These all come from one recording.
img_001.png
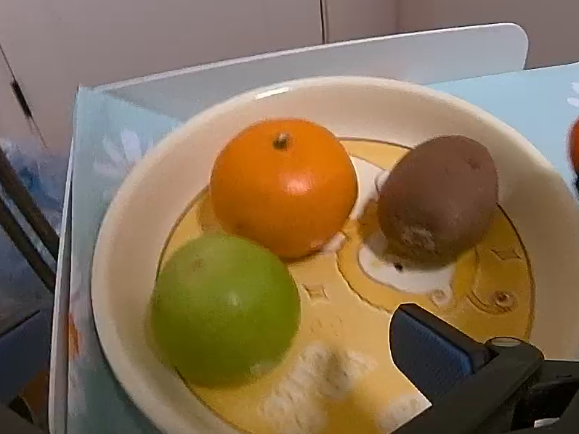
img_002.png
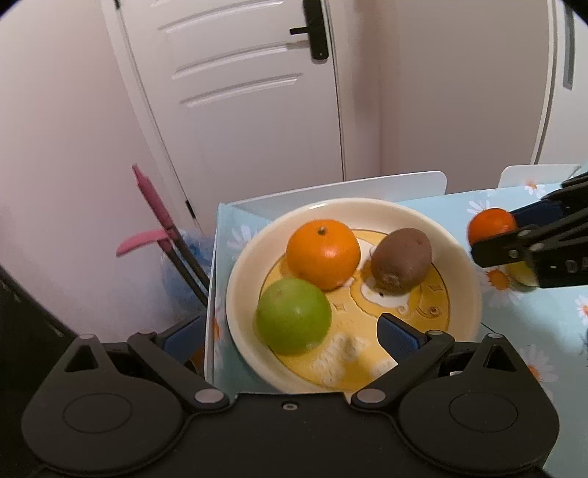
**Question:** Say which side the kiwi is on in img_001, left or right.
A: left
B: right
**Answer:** B

